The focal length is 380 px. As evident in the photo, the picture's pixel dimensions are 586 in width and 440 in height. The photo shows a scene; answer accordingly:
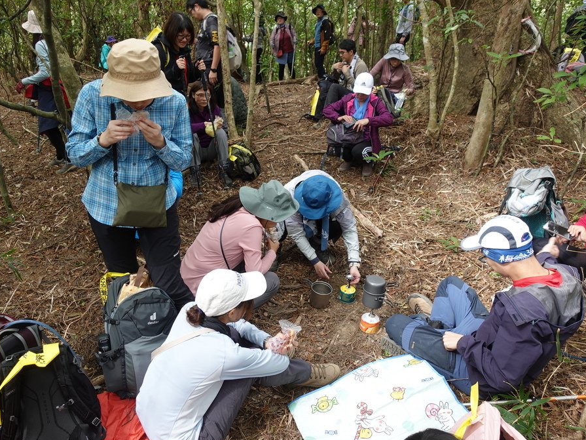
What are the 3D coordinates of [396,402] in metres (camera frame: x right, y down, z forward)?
(0.69, 1.22, 2.58)

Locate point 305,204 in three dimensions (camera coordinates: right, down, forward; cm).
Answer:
(11, -14, 344)

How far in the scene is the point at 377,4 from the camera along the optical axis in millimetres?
8604

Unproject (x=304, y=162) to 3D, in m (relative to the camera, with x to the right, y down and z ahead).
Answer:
(0.17, -0.83, 5.55)

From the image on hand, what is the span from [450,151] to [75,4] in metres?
9.18

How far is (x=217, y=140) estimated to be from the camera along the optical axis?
4.85 metres

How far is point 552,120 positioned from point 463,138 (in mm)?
1082

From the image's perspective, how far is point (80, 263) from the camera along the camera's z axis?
12.2 feet

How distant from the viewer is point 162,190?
8.18ft

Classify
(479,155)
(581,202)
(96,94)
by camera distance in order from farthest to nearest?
1. (479,155)
2. (581,202)
3. (96,94)

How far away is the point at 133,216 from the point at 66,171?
3388 mm

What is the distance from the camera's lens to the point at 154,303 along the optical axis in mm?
2406

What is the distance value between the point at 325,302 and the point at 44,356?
87.3 inches

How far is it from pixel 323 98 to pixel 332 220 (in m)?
3.54

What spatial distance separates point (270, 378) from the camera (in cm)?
251

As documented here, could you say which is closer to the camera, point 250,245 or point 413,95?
point 250,245

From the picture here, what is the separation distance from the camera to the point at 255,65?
4.95 metres

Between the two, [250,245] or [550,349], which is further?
[250,245]

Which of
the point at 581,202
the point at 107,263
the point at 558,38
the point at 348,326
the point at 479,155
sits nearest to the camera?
the point at 107,263

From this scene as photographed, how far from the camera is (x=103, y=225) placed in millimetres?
2477

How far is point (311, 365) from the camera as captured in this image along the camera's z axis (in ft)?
8.97

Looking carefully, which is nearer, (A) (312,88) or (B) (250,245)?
(B) (250,245)

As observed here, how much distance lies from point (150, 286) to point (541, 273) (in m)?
2.50
